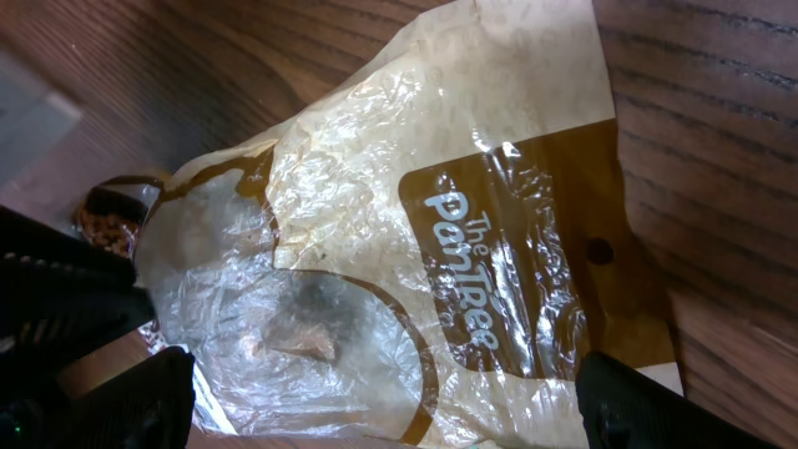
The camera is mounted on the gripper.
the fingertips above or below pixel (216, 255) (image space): below
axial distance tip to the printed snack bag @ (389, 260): 45 mm
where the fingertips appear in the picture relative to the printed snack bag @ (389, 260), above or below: below
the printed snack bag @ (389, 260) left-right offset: 2 mm to the left
